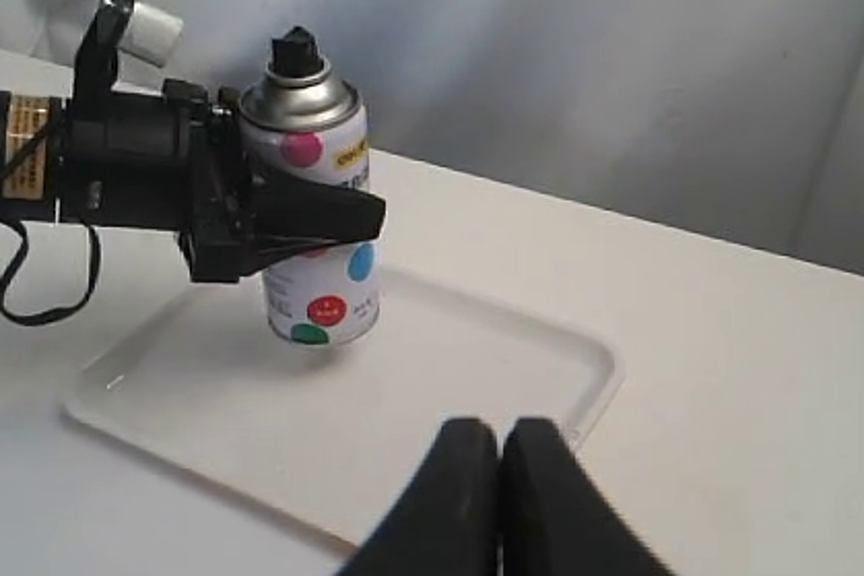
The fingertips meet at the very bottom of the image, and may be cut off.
tool tip to the can @ (322, 298) along axis: 37 cm
the can @ (322, 298) L/R of the jaws: left
